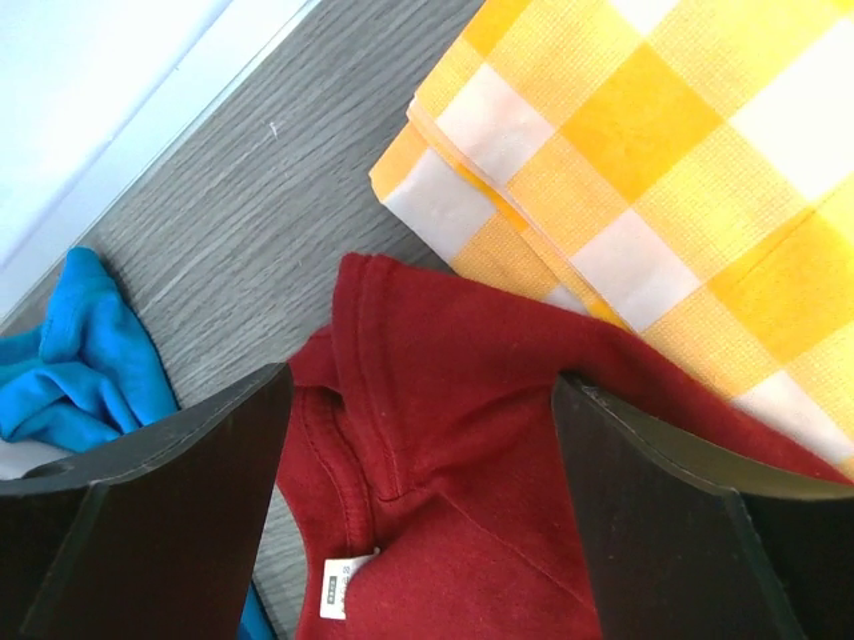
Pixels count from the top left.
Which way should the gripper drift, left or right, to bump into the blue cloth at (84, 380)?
left

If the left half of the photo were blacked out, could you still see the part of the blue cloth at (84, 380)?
no

